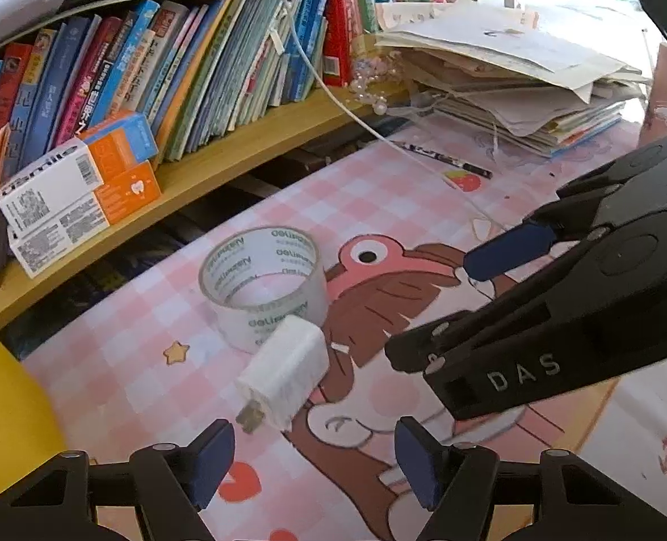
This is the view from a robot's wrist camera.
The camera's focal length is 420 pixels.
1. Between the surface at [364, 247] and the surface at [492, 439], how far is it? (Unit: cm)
18.0
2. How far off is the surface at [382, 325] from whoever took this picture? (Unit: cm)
27.5
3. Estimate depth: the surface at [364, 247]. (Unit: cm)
33.5
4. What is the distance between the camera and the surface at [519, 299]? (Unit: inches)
4.5
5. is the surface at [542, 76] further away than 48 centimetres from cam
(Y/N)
N
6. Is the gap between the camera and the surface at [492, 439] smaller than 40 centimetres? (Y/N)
Y
